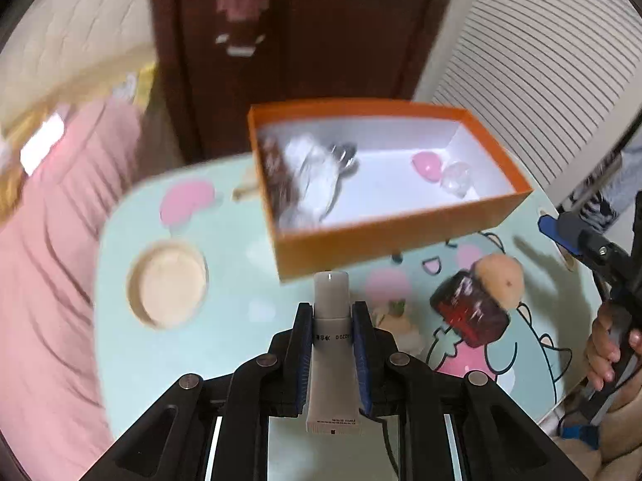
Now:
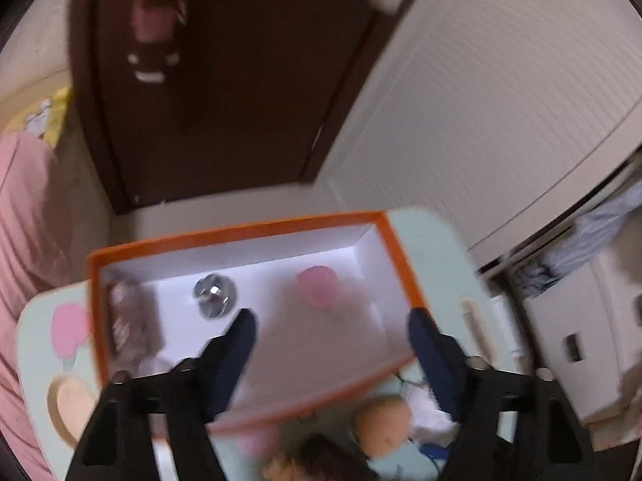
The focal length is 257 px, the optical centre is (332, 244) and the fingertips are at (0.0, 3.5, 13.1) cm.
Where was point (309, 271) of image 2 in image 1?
[419, 154]
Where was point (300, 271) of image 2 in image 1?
[412, 155]
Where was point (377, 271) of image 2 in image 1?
[474, 160]
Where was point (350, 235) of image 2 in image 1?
[444, 132]
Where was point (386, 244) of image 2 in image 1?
[476, 137]
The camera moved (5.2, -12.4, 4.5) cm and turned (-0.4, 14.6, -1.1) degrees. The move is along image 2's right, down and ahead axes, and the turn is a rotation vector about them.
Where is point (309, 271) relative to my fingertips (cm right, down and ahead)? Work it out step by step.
Same point in image 1: (419, 154)
Lens distortion: too large to triangulate
Estimated depth ≈ 22.8 cm
Right of the camera = (x − centre x) × depth ÷ focal length = (309 − 332) × 22.8 ÷ 257 = -2.0 cm
Down from the camera = (y − centre y) × depth ÷ focal length = (271 − 244) × 22.8 ÷ 257 = 2.4 cm
Offset = (right, down, depth) − fingertips = (-2.0, 2.4, 22.8) − (0.0, 3.5, 13.1) = (-2.0, -1.1, 9.7) cm
Between the fingers? no
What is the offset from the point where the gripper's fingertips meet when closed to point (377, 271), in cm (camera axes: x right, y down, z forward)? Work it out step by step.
Same point in image 1: (474, 160)
Lens distortion: too large to triangulate
Estimated depth ≈ 24.2 cm
Right of the camera = (x − centre x) × depth ÷ focal length = (377 − 332) × 24.2 ÷ 257 = 4.2 cm
Down from the camera = (y − centre y) × depth ÷ focal length = (271 − 244) × 24.2 ÷ 257 = 2.5 cm
Offset = (right, down, depth) − fingertips = (4.2, 2.5, 24.2) − (0.0, 3.5, 13.1) = (4.2, -1.0, 11.1) cm
Between the fingers? no
